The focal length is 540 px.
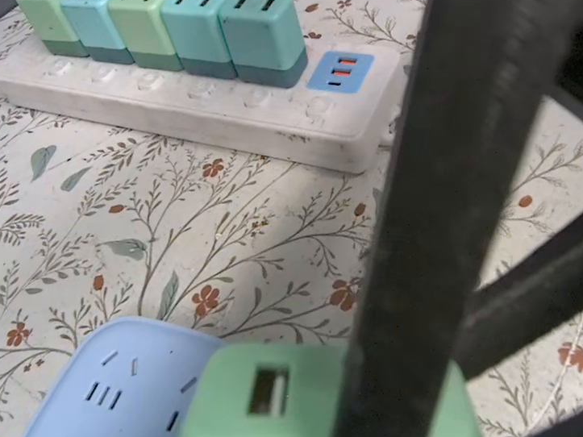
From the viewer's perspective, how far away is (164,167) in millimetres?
360

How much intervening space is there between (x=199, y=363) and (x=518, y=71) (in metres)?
0.218

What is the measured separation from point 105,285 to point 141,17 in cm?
15.3

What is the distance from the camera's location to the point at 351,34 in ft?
1.303

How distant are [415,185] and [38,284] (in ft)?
1.060

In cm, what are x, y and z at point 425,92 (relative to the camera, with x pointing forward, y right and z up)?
(4.2, 1.1, 0.9)

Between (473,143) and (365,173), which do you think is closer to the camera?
(473,143)

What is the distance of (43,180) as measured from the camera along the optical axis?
38.2 cm

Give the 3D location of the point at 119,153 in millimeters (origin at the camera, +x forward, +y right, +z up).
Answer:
(380, -115, 42)

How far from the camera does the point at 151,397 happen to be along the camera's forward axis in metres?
0.234

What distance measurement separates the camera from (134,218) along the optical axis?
1.112 ft

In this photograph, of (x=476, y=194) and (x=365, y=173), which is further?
(x=365, y=173)

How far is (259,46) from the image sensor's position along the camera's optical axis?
311mm

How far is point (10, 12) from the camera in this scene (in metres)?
0.543

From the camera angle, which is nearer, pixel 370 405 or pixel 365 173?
pixel 370 405

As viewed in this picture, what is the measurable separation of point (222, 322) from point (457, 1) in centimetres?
25.5

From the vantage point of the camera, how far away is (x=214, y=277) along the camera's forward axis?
29.8 centimetres

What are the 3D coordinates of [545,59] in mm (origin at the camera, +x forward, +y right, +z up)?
(38, 18, 11)

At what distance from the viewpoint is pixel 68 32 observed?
38.6 centimetres

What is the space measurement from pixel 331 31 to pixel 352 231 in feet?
0.584

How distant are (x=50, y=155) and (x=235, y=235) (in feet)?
0.557
